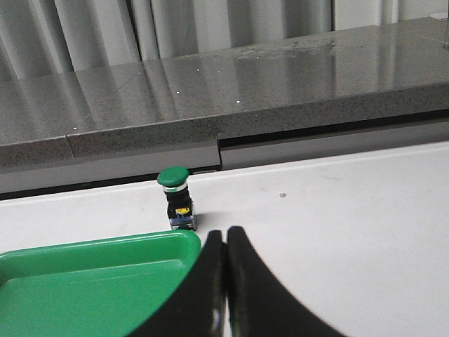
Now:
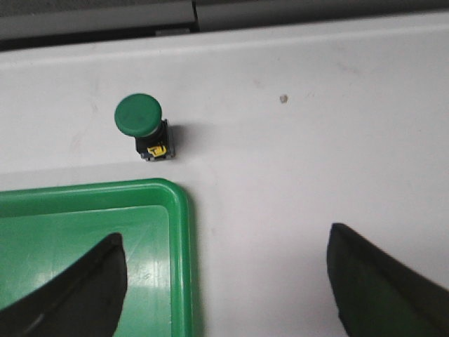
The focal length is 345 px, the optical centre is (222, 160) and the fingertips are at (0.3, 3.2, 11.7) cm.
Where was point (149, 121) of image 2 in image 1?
[179, 176]
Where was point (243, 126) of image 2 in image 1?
[250, 210]
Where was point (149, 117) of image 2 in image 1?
[180, 174]
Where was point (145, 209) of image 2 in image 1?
[165, 263]
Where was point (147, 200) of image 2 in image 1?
[169, 253]
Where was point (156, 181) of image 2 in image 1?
[178, 231]
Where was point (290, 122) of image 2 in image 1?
[288, 206]
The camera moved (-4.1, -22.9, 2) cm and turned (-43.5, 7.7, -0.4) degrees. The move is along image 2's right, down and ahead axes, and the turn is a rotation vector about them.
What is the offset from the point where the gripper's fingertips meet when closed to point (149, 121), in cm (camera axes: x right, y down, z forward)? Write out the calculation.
Match in image 1: (179, 176)
Lens distortion: small
Without the rotation = (179, 176) rotated by (43.5, -7.7, 0.4) degrees = (107, -145)
Parallax in y = -145 − 121 = -266 px
Pixels from centre = -145 − 160 = -305 px
Depth = (focal length × move down − pixels from centre × move ahead) / parallax = (345 × (-22.9) − (-305) × 2) / (-266) = (-7900.5 − (-610)) / (-266) = -7290.5 / (-266) = 27.4 cm
Right of the camera = (x − centre x) × depth / focal length = (149 − 222) × 27.4 / 345 = -5.8 cm
Down from the camera = (y − centre y) × depth / focal length = (121 − 160) × 27.4 / 345 = -3.1 cm
Offset = (right, down, depth) − fingertips = (-5.8, -3.1, 27.4) − (0.3, 3.2, 11.7) = (-6.1, -6.3, 15.7) cm
Between the fingers? no
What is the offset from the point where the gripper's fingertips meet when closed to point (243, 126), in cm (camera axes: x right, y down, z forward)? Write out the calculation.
Match in image 1: (250, 210)
Lens distortion: small
Without the rotation = (250, 210) rotated by (43.5, -7.7, 0.4) degrees = (203, -84)
Parallax in y = -84 − 126 = -210 px
Pixels from centre = -84 − 160 = -244 px
Depth = (focal length × move down − pixels from centre × move ahead) / parallax = (345 × (-22.9) − (-244) × 2) / (-210) = (-7900.5 − (-488)) / (-210) = -7412.5 / (-210) = 35.3 cm
Right of the camera = (x − centre x) × depth / focal length = (243 − 222) × 35.3 / 345 = 2.1 cm
Down from the camera = (y − centre y) × depth / focal length = (126 − 160) × 35.3 / 345 = -3.5 cm
Offset = (right, down, depth) − fingertips = (2.1, -3.5, 35.3) − (0.3, 3.2, 11.7) = (1.8, -6.7, 23.6) cm
Between the fingers? no
